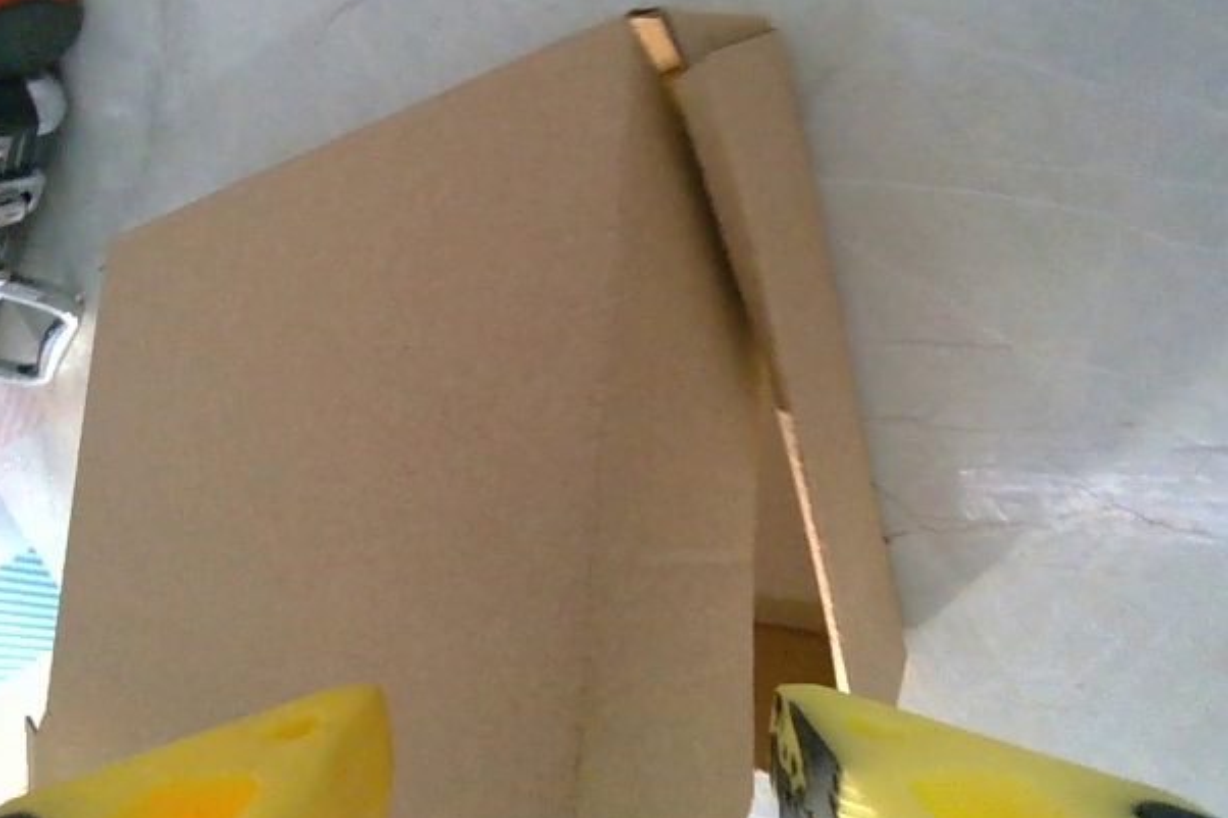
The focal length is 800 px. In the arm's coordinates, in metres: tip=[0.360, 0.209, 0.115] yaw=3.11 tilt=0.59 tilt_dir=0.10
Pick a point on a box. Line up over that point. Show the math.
Box: at (437, 437)
Where the gripper would land: (797, 446)
Offset right in the picture ≈ -0.047 m
Offset up in the picture ≈ 0.009 m
Picture right, in the arm's axes = (cos(yaw), sin(yaw)) = (cos(3.11), sin(3.11)) = (-1.000, 0.032)
Picture up, in the arm's axes = (-sin(yaw), cos(yaw)) = (-0.032, -1.000)
Move = offset right × picture right + offset up × picture up = -0.047 × (-1.000, 0.032) + 0.009 × (-0.032, -1.000) = (0.047, -0.011) m
New position = tip + move = (0.360, 0.209) + (0.047, -0.011) = (0.407, 0.198) m
Distance to move = √(0.047² + (-0.011)²) = 0.048 m
Lined up before the move (within 0.02 m)? 0.048 ≥ 0.02, so no
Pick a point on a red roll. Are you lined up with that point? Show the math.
Red roll: at (1, 13)
Where the gripper would land: (797, 446)
Offset right in the picture ≈ -0.247 m
Offset up in the picture ≈ 0.066 m
Picture right, in the arm's axes = (cos(yaw), sin(yaw)) = (cos(3.11), sin(3.11)) = (-1.000, 0.032)
Picture up, in the arm's axes = (-sin(yaw), cos(yaw)) = (-0.032, -1.000)
Move = offset right × picture right + offset up × picture up = -0.247 × (-1.000, 0.032) + 0.066 × (-0.032, -1.000) = (0.245, -0.074) m
New position = tip + move = (0.360, 0.209) + (0.245, -0.074) = (0.605, 0.135) m
Distance to move = √(0.245² + (-0.074)²) = 0.256 m
Lined up (within 0.02 m)? 0.256 ≥ 0.02, so no
